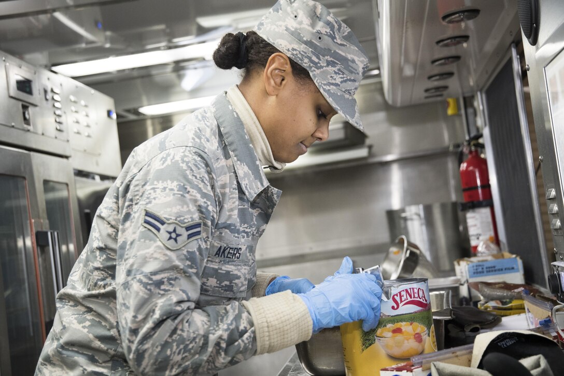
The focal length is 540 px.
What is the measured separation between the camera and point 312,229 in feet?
14.0

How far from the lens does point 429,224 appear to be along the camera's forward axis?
350cm

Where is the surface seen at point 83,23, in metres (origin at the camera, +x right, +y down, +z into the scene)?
(-0.98, -0.81, 2.66)

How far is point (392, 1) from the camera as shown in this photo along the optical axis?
1599 mm

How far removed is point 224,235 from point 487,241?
6.54 feet

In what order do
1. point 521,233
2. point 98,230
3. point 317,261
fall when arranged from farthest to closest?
point 317,261 > point 521,233 > point 98,230

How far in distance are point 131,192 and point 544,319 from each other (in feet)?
3.15

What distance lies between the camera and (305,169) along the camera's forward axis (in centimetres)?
424

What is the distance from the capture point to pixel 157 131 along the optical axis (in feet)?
14.7

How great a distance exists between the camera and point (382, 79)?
3.04 metres

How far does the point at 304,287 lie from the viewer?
4.69 feet

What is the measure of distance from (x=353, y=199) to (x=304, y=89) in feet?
10.1

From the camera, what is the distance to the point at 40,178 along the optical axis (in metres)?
2.52

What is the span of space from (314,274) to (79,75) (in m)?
2.22

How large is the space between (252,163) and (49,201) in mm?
1789

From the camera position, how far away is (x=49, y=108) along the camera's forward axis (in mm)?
2713

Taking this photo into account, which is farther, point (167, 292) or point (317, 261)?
point (317, 261)

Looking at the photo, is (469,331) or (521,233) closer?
(469,331)

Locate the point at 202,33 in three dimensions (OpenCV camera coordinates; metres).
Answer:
(-0.43, -0.84, 2.95)

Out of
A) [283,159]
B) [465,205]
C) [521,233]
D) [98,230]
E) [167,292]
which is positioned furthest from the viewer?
[465,205]

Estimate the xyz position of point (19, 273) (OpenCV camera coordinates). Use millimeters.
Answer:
(-1136, 371, 2330)

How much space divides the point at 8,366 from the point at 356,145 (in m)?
2.70

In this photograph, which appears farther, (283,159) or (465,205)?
(465,205)
